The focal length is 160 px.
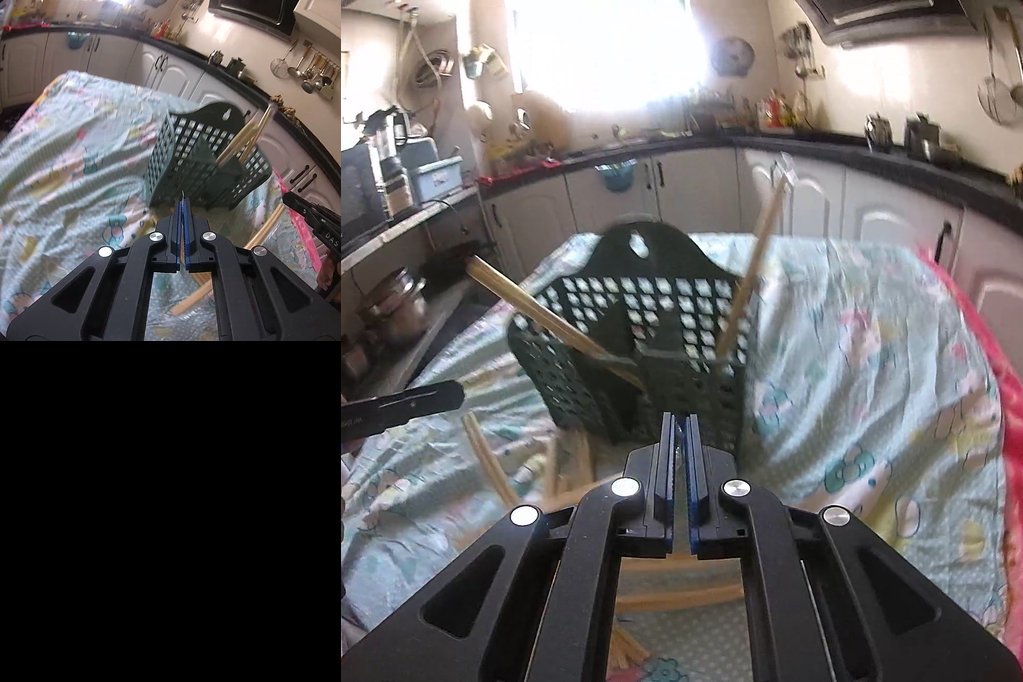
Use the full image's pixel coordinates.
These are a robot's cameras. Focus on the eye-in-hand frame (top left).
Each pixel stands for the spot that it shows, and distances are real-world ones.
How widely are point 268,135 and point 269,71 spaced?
74.6cm

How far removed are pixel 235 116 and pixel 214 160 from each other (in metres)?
0.091

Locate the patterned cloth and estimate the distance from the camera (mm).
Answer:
(56,163), 211 mm

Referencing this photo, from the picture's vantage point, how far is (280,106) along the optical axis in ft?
2.783

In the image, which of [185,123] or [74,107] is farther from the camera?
[74,107]

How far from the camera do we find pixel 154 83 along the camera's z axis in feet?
3.703

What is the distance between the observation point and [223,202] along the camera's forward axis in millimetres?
276

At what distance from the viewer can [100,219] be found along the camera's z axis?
0.189 m

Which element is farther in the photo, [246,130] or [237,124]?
[237,124]

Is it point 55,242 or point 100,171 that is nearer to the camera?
point 55,242

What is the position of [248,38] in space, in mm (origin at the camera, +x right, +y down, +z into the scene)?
(659, -1145, 922)

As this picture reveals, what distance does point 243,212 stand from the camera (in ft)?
0.997

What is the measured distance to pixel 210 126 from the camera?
23.1 centimetres

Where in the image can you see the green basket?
(200, 155)

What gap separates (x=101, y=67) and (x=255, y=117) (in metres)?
1.288

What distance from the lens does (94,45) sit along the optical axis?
0.900m

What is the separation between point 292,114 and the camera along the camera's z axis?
0.804m

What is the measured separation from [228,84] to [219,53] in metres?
0.545

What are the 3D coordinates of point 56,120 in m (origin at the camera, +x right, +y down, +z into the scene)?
(-0.243, -0.104, 0.269)
